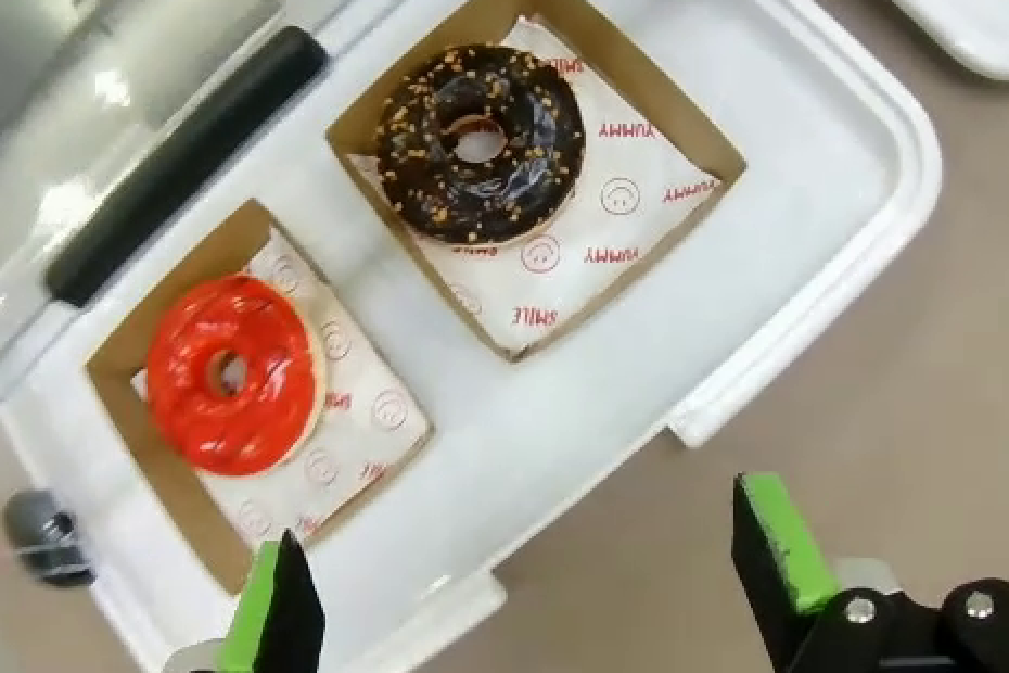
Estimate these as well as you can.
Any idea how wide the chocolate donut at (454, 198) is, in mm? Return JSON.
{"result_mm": 89}
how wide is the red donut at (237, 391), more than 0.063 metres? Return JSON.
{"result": true}
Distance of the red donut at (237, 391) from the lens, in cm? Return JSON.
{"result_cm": 34.1}
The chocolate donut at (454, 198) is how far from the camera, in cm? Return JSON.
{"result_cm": 33.1}
